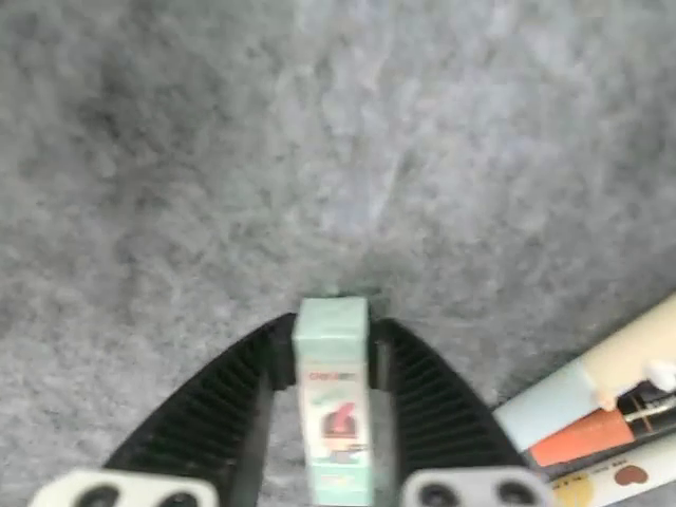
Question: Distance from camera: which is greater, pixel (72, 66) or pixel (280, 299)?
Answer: That would be pixel (280, 299).

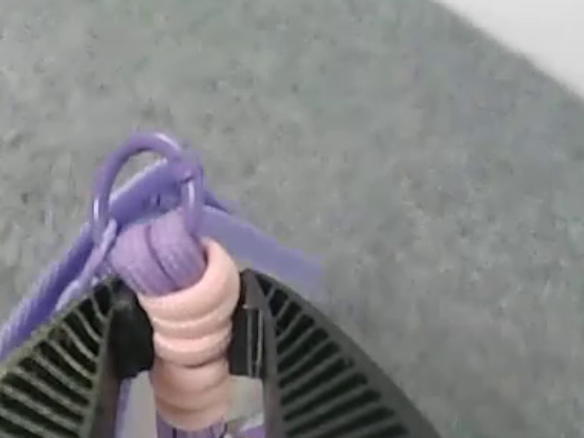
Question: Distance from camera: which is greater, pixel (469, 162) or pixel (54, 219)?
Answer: That would be pixel (469, 162).

